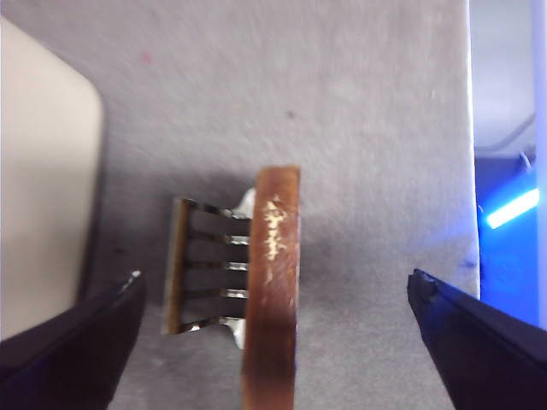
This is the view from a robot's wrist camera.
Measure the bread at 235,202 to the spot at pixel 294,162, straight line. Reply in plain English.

The camera can't see the bread from here.

Tell me how far into the scene the rack sits, measured from the camera. Reply in plain English.

It's roughly 11.4 inches from the lens.

